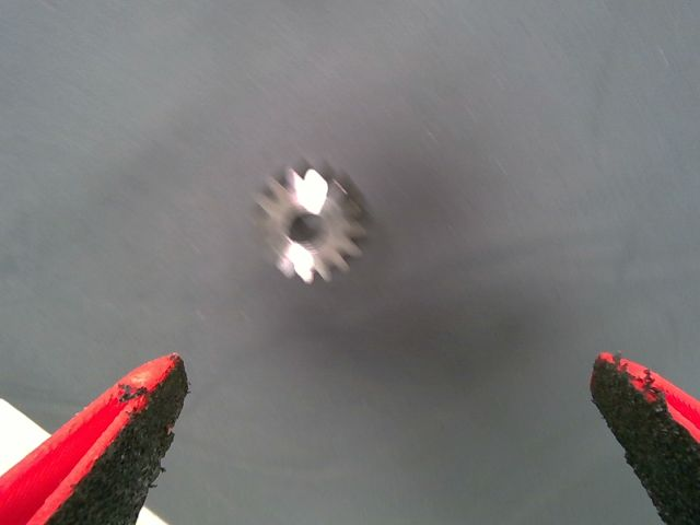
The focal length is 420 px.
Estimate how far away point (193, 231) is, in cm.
17.6
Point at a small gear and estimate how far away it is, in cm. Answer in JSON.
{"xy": [310, 218], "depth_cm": 15.9}
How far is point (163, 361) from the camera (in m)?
0.089
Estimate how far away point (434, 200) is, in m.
0.163
